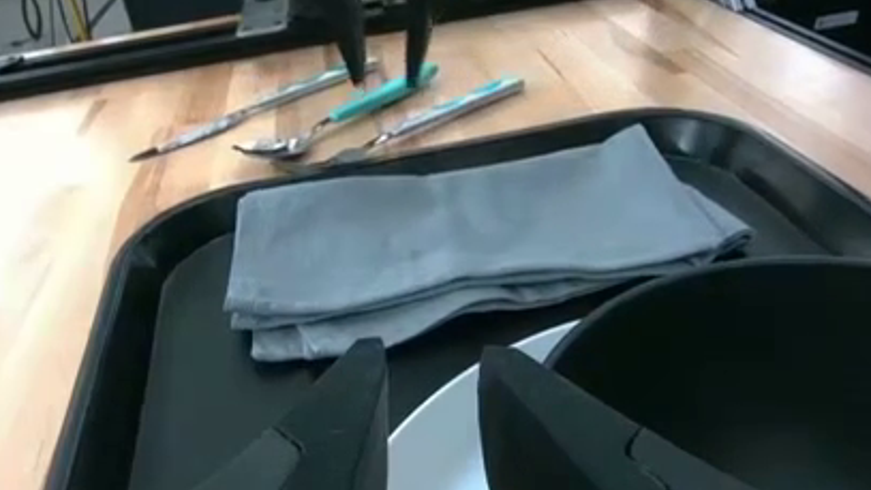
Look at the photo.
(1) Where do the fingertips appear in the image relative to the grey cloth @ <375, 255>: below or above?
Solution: below
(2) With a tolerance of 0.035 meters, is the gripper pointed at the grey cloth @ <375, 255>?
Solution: no
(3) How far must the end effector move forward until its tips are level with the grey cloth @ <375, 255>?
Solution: about 21.9 centimeters
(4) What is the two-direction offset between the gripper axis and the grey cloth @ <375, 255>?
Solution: left 0.8 centimeters, then down 6.3 centimeters
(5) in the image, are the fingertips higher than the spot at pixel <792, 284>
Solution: no
